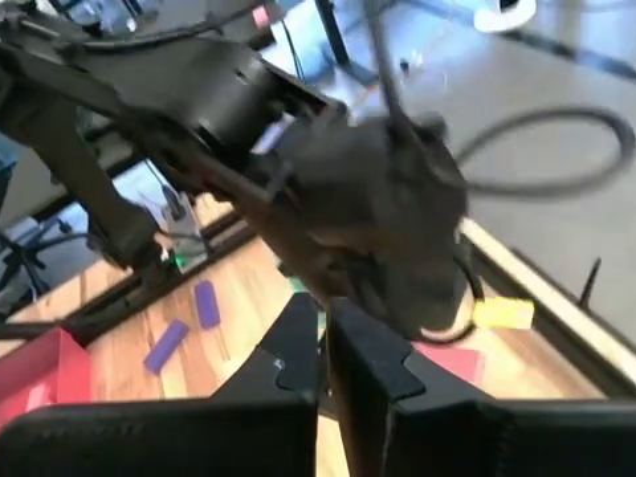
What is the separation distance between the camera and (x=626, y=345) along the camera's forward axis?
401mm

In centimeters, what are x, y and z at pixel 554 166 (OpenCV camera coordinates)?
(86.4, -26.5, 162.0)

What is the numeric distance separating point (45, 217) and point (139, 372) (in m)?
0.559

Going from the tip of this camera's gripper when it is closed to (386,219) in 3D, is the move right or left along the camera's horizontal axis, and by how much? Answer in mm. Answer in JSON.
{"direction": "right", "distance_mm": 26}

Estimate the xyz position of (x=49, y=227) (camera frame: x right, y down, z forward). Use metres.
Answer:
(-1.699, -0.072, 2.596)

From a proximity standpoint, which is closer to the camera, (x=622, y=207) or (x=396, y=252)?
(x=396, y=252)

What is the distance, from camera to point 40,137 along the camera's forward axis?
0.366m

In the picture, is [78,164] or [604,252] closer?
[78,164]

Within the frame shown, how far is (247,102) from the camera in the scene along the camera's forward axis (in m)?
0.224

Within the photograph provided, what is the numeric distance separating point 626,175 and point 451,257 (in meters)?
1.613

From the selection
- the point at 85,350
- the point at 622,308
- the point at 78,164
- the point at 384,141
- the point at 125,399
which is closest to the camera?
the point at 384,141

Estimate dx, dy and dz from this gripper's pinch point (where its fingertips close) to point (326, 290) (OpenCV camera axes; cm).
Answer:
(0.1, 1.2, 14.4)

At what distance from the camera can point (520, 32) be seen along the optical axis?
7.264 ft

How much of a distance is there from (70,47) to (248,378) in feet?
0.949

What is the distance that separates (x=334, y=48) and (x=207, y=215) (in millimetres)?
2190

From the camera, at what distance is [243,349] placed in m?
0.550

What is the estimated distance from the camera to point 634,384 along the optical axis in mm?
370

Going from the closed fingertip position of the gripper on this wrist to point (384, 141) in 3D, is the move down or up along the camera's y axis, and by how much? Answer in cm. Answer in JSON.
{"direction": "up", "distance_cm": 6.2}

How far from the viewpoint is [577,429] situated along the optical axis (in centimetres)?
3.8

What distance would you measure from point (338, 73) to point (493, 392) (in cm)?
245.9

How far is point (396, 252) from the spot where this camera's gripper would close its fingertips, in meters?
0.095

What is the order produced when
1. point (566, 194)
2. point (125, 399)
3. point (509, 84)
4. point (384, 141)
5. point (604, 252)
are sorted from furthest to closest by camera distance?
point (509, 84) > point (566, 194) > point (604, 252) > point (125, 399) > point (384, 141)

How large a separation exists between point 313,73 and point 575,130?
1563 mm

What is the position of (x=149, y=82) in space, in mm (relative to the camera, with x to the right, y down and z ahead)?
(-96, -89, 238)

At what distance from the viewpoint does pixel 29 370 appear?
0.626 meters

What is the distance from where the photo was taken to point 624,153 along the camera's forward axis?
1.549 meters

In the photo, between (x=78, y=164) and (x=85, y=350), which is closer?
(x=78, y=164)
